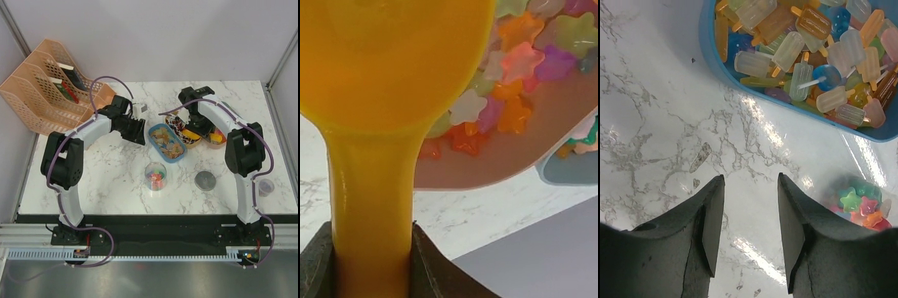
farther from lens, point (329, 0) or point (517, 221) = point (517, 221)
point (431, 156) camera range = 23 cm
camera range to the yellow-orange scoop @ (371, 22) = 8 cm
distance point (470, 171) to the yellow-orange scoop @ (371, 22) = 16 cm
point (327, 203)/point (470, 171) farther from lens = point (327, 203)
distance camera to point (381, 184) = 10 cm
